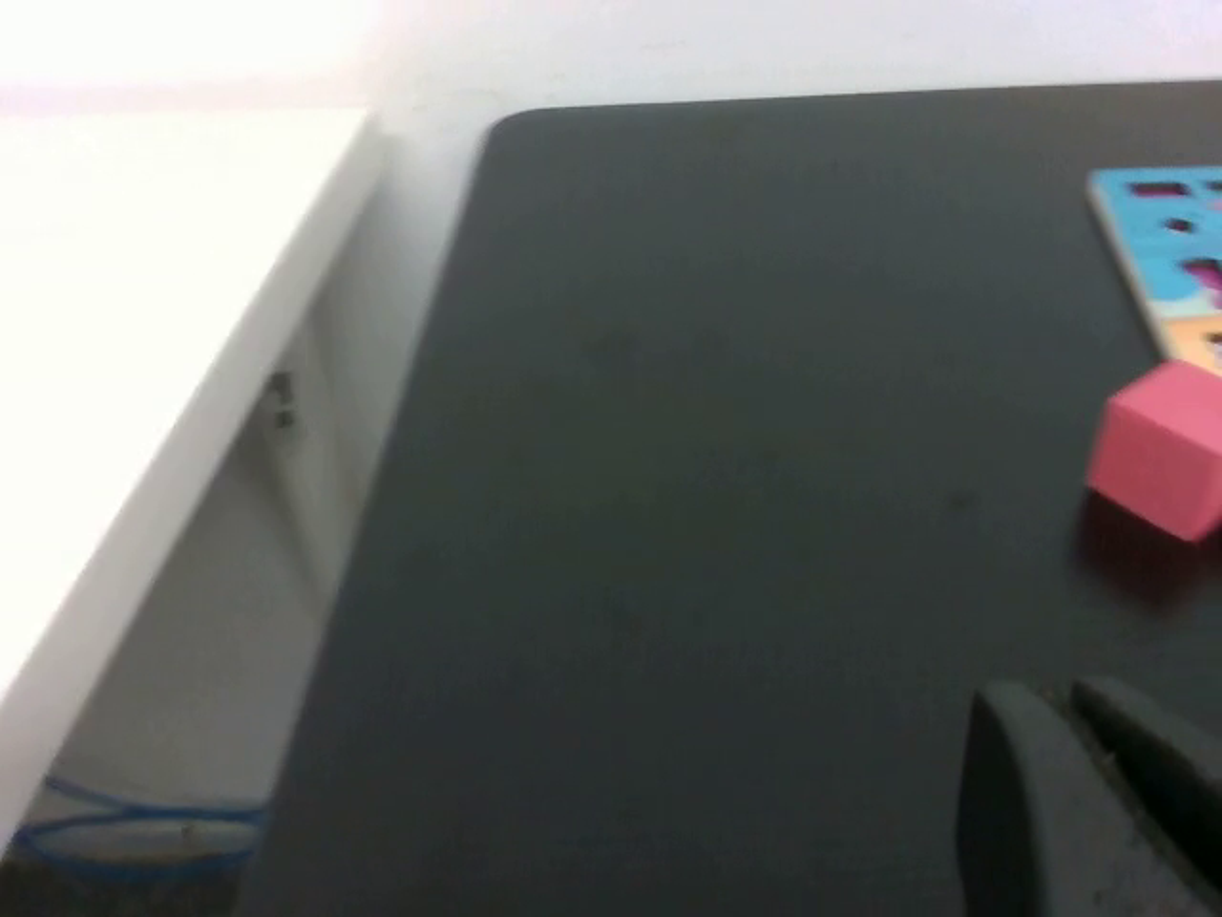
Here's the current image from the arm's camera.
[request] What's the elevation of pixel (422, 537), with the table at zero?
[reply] about 0.0 cm
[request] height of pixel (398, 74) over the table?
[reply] about 2.0 cm
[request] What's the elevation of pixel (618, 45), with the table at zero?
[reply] about 2.8 cm
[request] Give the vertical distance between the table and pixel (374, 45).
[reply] about 3.5 cm
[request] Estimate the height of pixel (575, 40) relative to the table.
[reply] about 3.2 cm
